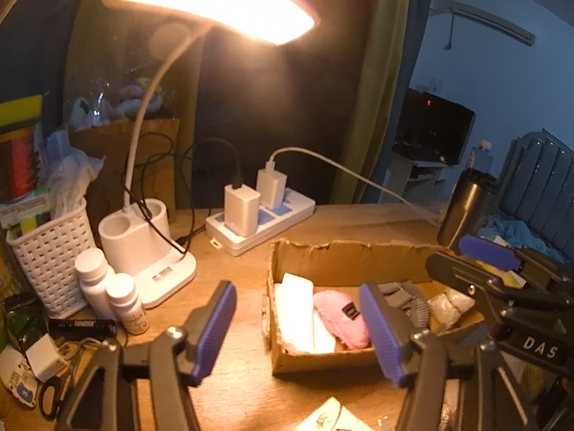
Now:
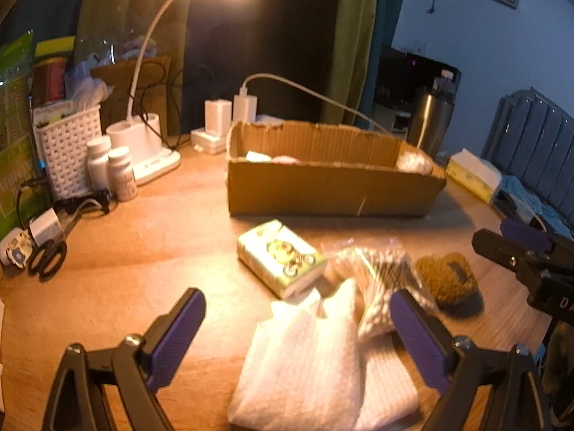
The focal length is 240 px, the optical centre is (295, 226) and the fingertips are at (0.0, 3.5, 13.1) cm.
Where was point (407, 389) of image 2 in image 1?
out of view
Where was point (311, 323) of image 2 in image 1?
out of view
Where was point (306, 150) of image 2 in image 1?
[351, 270]
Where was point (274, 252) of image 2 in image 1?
out of view
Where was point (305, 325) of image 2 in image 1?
out of view
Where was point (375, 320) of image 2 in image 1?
out of view
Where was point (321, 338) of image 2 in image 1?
out of view
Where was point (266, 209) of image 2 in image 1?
[315, 369]
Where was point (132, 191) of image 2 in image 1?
[143, 326]
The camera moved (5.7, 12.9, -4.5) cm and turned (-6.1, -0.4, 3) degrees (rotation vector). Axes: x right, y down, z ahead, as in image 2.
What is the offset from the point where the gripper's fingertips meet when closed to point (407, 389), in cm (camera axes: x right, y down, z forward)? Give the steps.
In image 1: out of view, so can't triangulate
Depth ~ 11.8 cm
Right of the camera ~ 7.4 cm
Down from the camera ~ 10.8 cm
From the fingertips = (right, down, depth) - fingertips = (7.4, 10.8, 11.8) - (0.0, 3.5, 13.1) = (7.4, 7.3, -1.3) cm
Between the fingers? no
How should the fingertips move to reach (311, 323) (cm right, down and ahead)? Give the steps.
In image 1: out of view, so can't triangulate
Depth ~ 14.1 cm
Right of the camera ~ 1.0 cm
Down from the camera ~ 6.1 cm
From the fingertips = (right, down, depth) - fingertips = (1.0, 6.1, 14.1) - (0.0, 3.5, 13.1) = (1.0, 2.6, 1.0) cm
Between the fingers? no
